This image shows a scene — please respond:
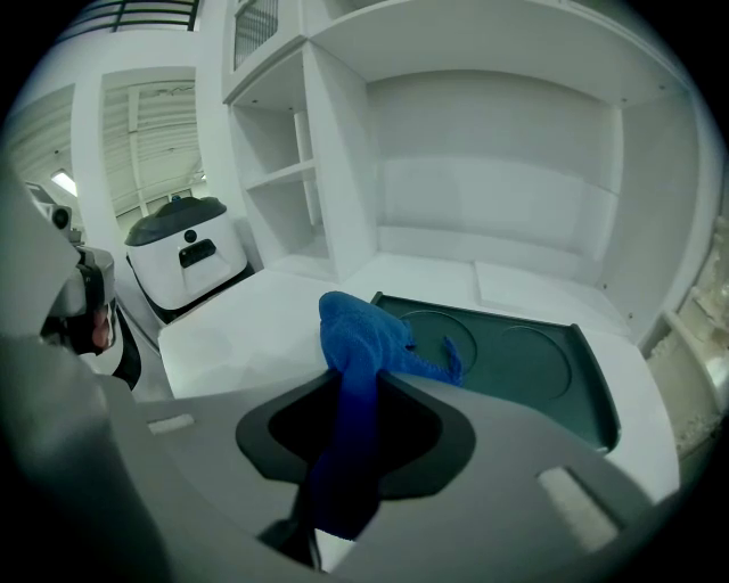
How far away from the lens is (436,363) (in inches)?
5.09

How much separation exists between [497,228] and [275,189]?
644mm

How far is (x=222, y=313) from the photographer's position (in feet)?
1.07

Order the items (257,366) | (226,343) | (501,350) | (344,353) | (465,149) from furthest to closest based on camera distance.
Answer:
(465,149) → (226,343) → (257,366) → (501,350) → (344,353)

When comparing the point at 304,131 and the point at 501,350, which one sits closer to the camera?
the point at 501,350

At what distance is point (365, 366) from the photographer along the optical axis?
0.10 m

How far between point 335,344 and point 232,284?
0.88 m

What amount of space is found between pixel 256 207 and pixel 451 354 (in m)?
0.55

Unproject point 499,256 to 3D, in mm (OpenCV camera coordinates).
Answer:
(362, -81, 381)

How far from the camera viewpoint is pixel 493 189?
0.34 metres

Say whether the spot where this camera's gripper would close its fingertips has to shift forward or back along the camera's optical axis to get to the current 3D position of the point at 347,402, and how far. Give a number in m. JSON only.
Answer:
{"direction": "back", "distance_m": 0.021}

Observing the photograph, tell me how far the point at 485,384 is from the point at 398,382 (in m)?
0.09

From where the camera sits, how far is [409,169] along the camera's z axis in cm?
41.5

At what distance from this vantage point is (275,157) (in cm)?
42.2

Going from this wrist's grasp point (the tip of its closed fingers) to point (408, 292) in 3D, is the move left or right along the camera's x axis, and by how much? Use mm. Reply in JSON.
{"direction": "right", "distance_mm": 101}

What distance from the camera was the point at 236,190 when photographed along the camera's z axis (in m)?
0.80

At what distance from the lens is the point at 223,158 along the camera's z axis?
2.390ft

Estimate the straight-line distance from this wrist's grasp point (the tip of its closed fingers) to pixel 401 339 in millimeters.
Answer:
41

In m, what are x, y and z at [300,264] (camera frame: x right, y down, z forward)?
(-0.182, -0.066, 0.485)

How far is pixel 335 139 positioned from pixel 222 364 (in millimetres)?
448

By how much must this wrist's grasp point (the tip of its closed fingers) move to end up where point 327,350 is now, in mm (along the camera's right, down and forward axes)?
(-16, -12, 0)

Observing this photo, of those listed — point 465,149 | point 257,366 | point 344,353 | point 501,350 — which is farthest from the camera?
point 465,149

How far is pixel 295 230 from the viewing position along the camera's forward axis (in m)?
0.57

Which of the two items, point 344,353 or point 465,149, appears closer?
point 344,353

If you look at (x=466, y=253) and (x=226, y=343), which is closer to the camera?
(x=226, y=343)

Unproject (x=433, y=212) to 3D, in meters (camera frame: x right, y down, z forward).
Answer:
(0.201, -0.213, 0.445)

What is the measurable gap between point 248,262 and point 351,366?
3.354 ft
